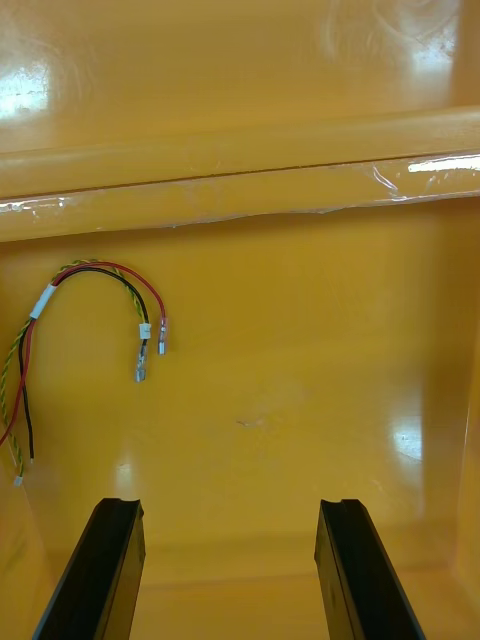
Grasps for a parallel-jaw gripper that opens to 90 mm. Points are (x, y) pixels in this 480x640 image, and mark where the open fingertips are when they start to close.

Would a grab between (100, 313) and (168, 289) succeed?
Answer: No

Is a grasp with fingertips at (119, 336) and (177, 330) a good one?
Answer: Yes

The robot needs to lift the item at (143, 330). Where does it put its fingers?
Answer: [[114, 338], [179, 313]]

